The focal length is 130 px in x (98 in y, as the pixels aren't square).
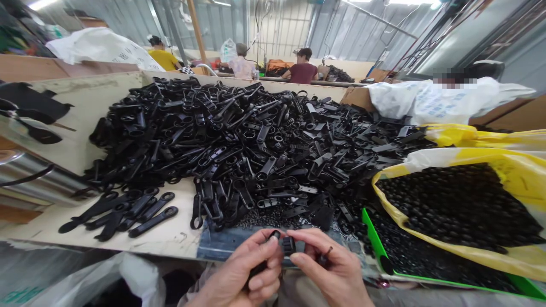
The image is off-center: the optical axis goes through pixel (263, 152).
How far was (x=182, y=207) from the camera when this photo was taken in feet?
1.120

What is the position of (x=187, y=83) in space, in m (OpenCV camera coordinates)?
(-0.231, -0.281, 0.411)

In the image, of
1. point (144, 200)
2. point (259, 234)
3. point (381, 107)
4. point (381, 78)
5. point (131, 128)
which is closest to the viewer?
point (259, 234)

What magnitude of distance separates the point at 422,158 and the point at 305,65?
7.086ft

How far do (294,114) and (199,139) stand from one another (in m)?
0.318

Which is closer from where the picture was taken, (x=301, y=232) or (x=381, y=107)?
(x=301, y=232)

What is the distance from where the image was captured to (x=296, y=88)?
1.578 feet

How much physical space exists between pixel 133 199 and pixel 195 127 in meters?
0.292

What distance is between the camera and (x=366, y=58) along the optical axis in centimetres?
242.1

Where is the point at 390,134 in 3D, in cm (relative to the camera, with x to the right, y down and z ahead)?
(44.3, -8.3, 46.6)

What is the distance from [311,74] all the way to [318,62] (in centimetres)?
87.6

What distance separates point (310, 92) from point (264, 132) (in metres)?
0.307

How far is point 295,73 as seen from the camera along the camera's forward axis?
188.5cm

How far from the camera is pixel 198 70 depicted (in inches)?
32.90

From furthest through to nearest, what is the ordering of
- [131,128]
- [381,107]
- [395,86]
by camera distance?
[381,107], [395,86], [131,128]

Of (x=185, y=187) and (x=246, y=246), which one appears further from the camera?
(x=185, y=187)

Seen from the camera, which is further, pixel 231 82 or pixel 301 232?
pixel 231 82

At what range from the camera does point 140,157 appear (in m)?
0.382

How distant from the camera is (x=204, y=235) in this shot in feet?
0.964

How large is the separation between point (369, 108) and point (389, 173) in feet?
1.184

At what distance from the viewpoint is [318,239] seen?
19.8cm

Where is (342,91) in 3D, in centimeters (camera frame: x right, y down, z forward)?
(29.0, -29.7, 49.0)

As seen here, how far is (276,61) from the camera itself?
7.841 feet
